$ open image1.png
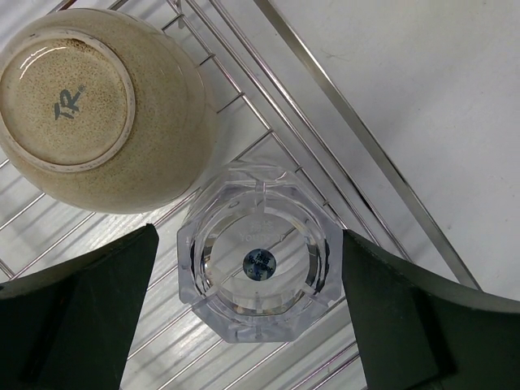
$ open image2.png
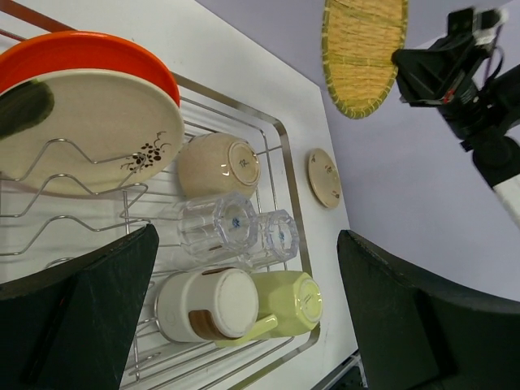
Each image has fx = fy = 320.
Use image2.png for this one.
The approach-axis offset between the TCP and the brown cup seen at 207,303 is 1 inch.
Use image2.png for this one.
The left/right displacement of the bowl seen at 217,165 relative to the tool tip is 2 inches to the left.
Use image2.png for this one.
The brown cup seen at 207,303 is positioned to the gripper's left.
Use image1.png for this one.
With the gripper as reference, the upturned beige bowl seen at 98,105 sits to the left.
